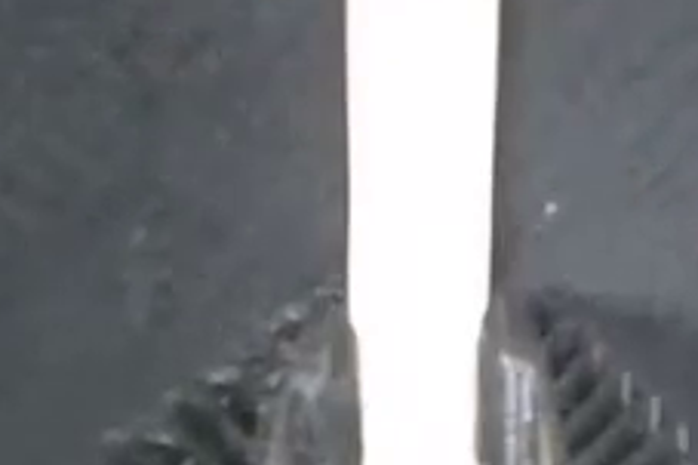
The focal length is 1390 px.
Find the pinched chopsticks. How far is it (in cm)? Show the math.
Pixel: (419, 53)
Endpoints: (348, 175), (493, 175)
Apparent size = 493 - 348 = 145 px
True size: about 1.2 cm
Distance = focal length * true size / apparent size = 1390 * 1.2 / 145 = 11.5 cm
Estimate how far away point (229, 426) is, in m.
0.105
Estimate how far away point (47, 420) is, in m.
0.125
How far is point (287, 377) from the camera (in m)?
0.109
